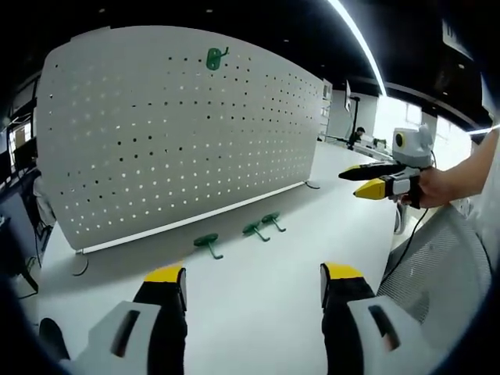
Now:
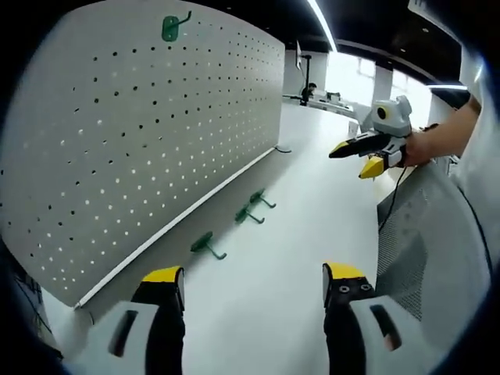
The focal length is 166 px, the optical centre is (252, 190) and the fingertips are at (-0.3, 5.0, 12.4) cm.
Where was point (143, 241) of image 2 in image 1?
[158, 225]
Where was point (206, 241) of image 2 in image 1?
[209, 240]
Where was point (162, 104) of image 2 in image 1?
[200, 120]
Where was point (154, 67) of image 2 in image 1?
[196, 89]
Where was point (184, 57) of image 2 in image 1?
[224, 84]
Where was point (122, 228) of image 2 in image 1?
[144, 207]
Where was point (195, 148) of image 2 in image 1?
[224, 163]
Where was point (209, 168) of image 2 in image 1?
[234, 184]
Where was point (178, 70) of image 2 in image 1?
[217, 95]
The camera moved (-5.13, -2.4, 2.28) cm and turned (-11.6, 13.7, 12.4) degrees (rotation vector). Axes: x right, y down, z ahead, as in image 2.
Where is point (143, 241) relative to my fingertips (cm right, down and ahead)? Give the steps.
Match in image 1: (158, 225)
Lens distortion: too large to triangulate
Estimated depth ≈ 21.8 cm
Right of the camera ≈ -17.7 cm
Down from the camera ≈ 8.2 cm
From the fingertips = (right, down, depth) - fingertips = (-17.7, 8.2, 21.8) - (-0.3, 5.0, 12.4) = (-17.4, 3.2, 9.4) cm
Would the fingertips close on that exact spot? no
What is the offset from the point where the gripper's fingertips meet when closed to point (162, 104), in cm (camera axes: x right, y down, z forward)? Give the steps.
Match in image 1: (200, 120)
Lens distortion: too large to triangulate
Estimated depth ≈ 17.5 cm
Right of the camera ≈ -12.0 cm
Down from the camera ≈ -11.6 cm
From the fingertips = (right, down, depth) - fingertips = (-12.0, -11.6, 17.5) - (-0.3, 5.0, 12.4) = (-11.7, -16.6, 5.1) cm
Would the fingertips close on that exact spot? no
